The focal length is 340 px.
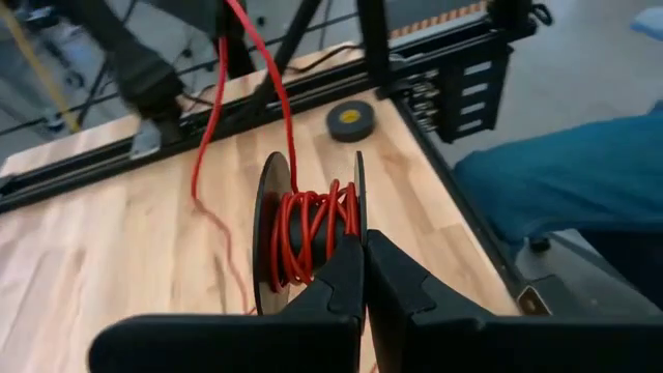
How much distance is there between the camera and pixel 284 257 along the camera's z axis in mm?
119

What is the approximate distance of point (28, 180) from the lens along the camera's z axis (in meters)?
0.603

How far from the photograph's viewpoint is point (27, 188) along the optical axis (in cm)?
59.6

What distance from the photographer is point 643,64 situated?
1475 millimetres

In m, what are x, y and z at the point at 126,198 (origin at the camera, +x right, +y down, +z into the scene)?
(-0.334, 0.014, 0.537)

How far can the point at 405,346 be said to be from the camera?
6.5 centimetres

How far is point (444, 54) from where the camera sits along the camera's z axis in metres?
0.564

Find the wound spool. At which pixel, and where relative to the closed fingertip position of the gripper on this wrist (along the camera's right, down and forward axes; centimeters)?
(299, 229), offset (-2.3, -0.5, 1.3)

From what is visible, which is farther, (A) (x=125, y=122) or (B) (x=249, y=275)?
(A) (x=125, y=122)

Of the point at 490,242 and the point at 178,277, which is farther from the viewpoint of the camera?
the point at 178,277

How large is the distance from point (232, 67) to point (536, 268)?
109.3cm

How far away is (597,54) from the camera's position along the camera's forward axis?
1.583m

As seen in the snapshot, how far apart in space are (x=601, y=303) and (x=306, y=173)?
3.197 ft

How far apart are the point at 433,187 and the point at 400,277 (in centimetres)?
36.9

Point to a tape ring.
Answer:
(356, 122)

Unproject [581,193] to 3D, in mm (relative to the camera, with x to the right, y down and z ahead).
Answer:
(370, 5, 496)

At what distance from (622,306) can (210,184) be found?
1118 mm

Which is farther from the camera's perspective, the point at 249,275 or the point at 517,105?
the point at 517,105

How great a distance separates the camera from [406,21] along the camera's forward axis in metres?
2.143
